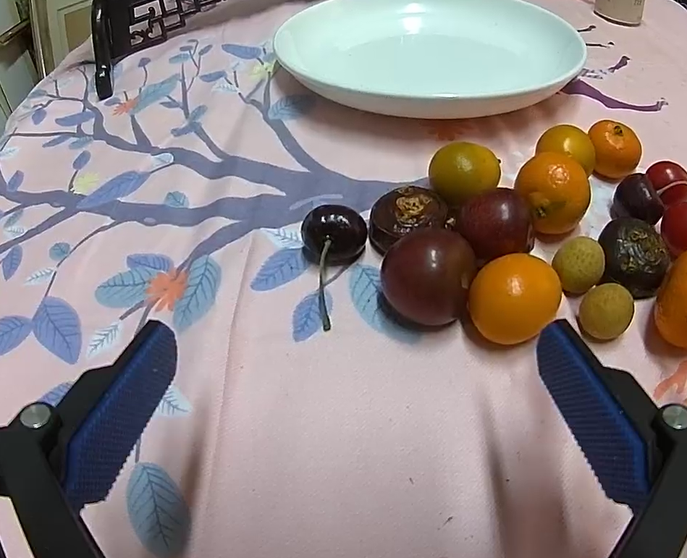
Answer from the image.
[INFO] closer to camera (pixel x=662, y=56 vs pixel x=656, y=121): pixel x=656, y=121
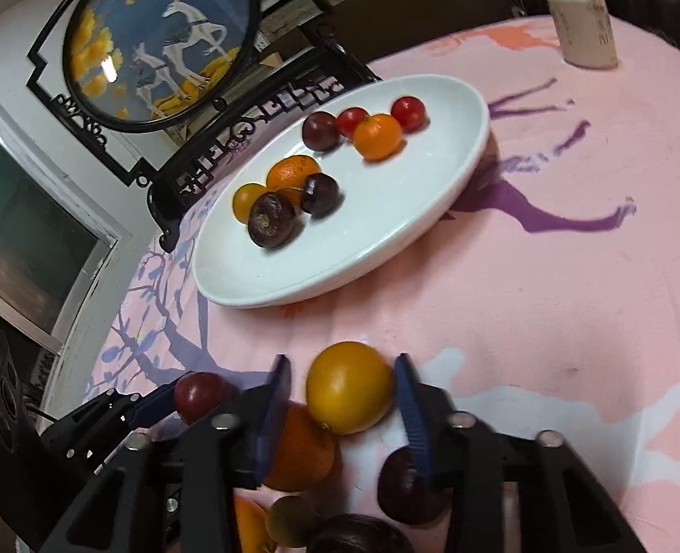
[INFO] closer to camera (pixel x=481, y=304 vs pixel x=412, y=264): pixel x=481, y=304
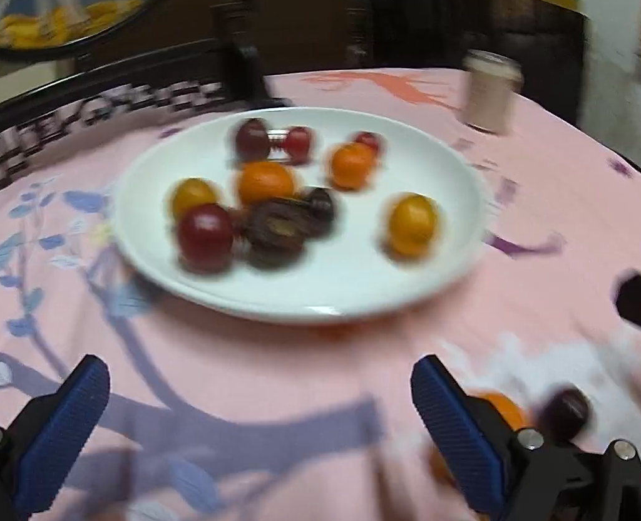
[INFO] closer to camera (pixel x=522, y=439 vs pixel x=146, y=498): pixel x=522, y=439
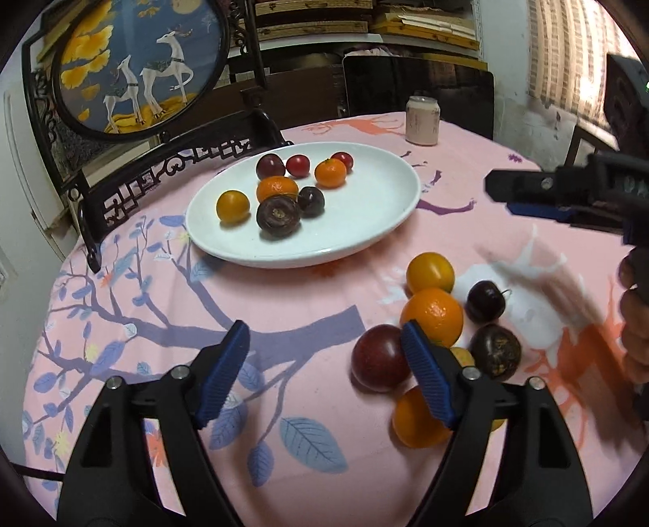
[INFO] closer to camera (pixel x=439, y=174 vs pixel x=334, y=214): pixel x=334, y=214
